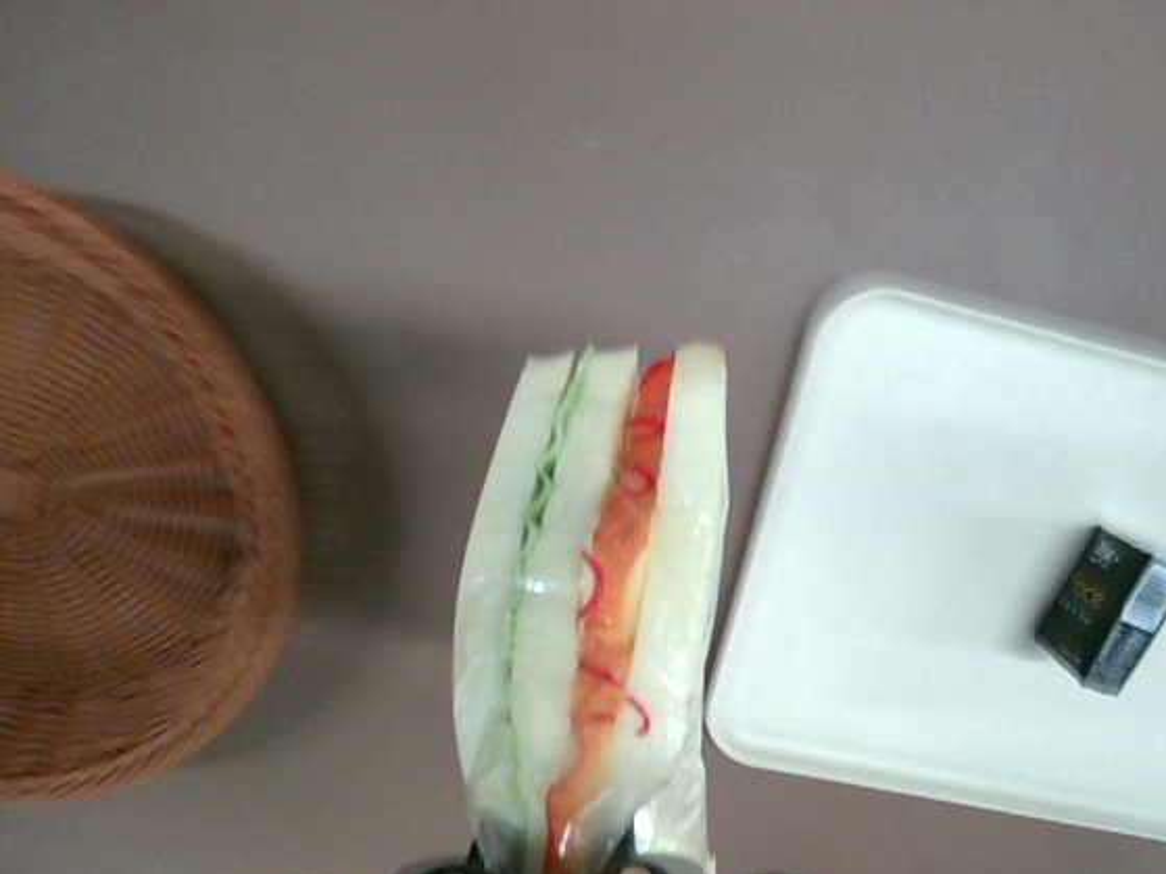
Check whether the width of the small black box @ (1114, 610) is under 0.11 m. Yes
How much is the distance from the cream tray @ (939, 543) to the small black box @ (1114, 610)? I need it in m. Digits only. 0.089
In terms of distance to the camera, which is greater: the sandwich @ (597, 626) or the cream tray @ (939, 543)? cream tray
